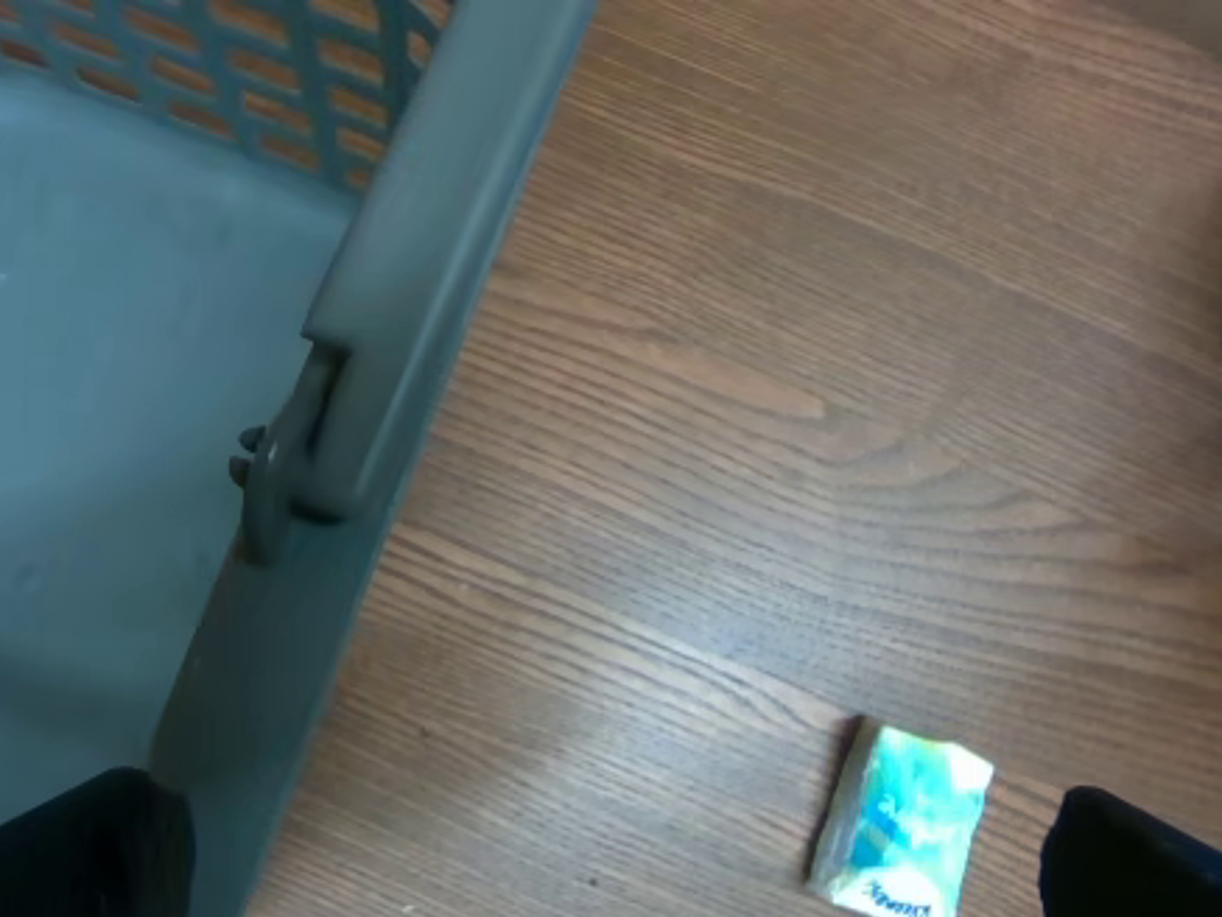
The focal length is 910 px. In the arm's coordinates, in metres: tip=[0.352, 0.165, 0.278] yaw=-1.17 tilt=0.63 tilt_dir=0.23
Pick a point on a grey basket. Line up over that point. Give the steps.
Grey basket: pixel (60, 194)
Spot straight below the gripper: (516, 697)
Error right in the picture ~ -0.196 m
Error up in the picture ~ 0.206 m
Picture right, in the arm's axes = (cos(yaw), sin(yaw)) = (cos(-1.17), sin(-1.17)) = (0.390, -0.921)
Picture up, in the arm's axes = (-sin(yaw), cos(yaw)) = (0.921, 0.390)
Move = error right * picture right + error up * picture up = -0.196 * (0.390, -0.921) + 0.206 * (0.921, 0.390) = (0.113, 0.261) m
New position = tip + move = (0.352, 0.165) + (0.113, 0.261) = (0.465, 0.426) m
Length of the move = sqrt(0.113**2 + 0.261**2) = 0.284 m
Lined up already (within 0.02 m)? 0.284 >= 0.02, so no
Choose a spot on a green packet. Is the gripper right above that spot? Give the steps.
Green packet: pixel (904, 812)
Spot straight below the gripper: (516, 697)
Error right in the picture ~ 0.151 m
Error up in the picture ~ -0.042 m
Picture right, in the arm's axes = (cos(yaw), sin(yaw)) = (cos(-1.17), sin(-1.17)) = (0.390, -0.921)
Picture up, in the arm's axes = (-sin(yaw), cos(yaw)) = (0.921, 0.390)
Move = error right * picture right + error up * picture up = 0.151 * (0.390, -0.921) + (-0.042) * (0.921, 0.390) = (0.020, -0.155) m
New position = tip + move = (0.352, 0.165) + (0.020, -0.155) = (0.372, 0.010) m
Length of the move = sqrt(0.020**2 + (-0.155)**2) = 0.156 m
Lined up (within 0.02 m)? 0.156 >= 0.02, so no
